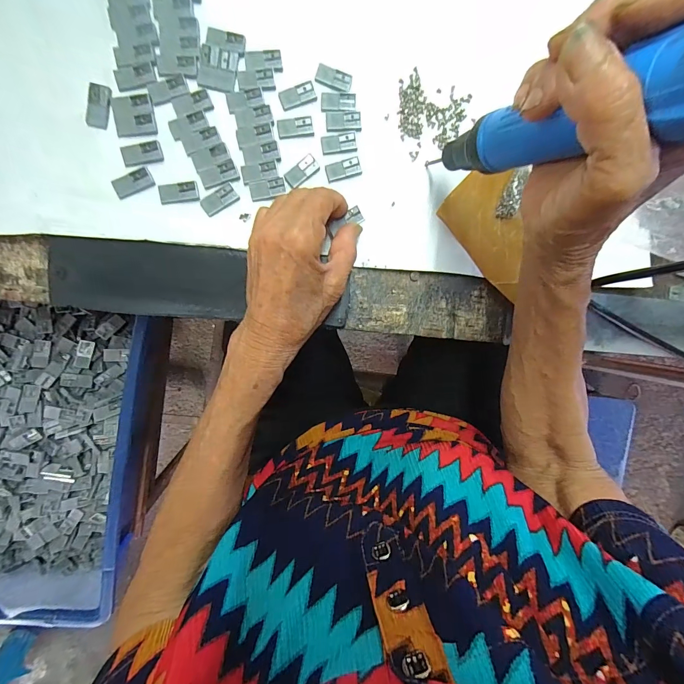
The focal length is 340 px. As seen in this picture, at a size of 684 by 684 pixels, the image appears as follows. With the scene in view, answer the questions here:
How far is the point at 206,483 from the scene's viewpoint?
0.235 metres

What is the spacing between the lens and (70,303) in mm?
242

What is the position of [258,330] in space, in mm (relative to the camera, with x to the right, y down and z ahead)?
(-55, -7, 225)

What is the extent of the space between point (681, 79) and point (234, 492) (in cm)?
30.8

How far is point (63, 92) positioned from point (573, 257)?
351 millimetres

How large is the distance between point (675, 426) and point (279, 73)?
150.2cm

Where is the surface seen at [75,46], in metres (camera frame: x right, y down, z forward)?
(-0.187, -0.208, 0.242)

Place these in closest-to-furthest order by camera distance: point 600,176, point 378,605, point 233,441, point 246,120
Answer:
1. point 600,176
2. point 378,605
3. point 233,441
4. point 246,120

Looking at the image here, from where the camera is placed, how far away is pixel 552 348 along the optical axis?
225 millimetres

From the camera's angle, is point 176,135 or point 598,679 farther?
point 176,135

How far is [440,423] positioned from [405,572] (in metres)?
0.174

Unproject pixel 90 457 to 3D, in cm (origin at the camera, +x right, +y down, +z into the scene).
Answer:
(-27.8, 12.7, 38.0)

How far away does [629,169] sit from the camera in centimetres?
13.1

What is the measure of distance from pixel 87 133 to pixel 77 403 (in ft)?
0.857

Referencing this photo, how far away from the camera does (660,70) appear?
0.120 m

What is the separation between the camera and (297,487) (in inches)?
10.84

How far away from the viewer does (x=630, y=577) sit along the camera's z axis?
16.4 centimetres

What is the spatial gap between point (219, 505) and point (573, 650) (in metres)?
0.212

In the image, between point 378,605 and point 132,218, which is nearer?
point 378,605

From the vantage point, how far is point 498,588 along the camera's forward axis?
18.2 cm

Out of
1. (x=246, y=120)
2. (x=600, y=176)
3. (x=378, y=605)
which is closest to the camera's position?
(x=600, y=176)

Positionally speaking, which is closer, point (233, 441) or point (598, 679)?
point (598, 679)

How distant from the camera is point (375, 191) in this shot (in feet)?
0.901
